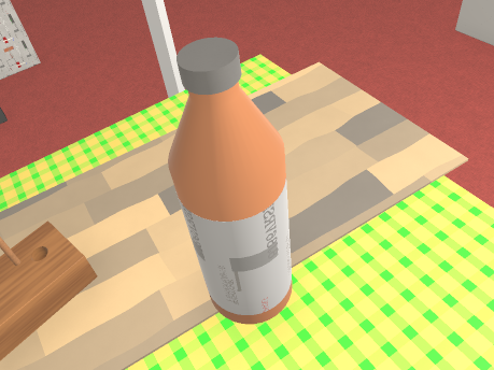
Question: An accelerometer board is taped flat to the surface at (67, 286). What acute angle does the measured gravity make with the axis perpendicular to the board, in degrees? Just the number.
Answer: 90

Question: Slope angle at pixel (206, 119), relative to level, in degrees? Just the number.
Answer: 64

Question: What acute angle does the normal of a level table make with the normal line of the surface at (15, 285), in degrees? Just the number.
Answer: 0

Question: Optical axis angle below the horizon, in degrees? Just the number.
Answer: 48

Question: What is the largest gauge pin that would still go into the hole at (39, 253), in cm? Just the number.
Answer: 1.5

